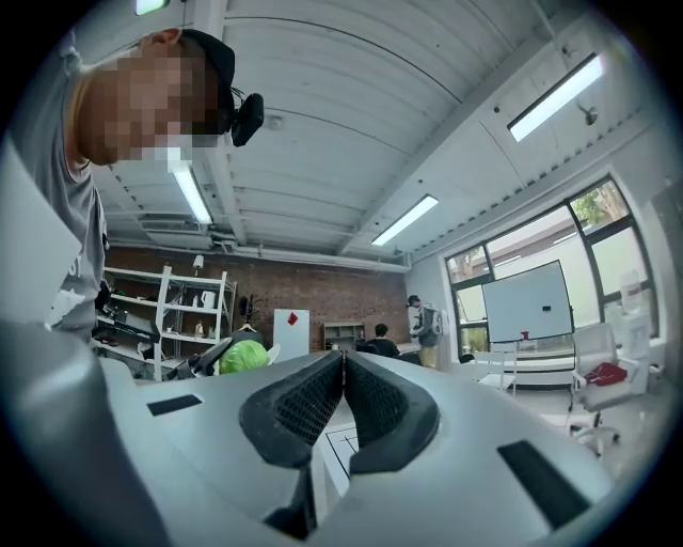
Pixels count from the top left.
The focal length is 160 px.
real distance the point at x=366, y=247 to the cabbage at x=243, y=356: 3.15 m
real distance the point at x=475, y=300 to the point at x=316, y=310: 2.96 m
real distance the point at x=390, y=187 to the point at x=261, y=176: 1.43 m
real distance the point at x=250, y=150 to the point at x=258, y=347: 1.73 m
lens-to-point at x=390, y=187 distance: 1.65 m
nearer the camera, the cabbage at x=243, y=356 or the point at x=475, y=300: the cabbage at x=243, y=356
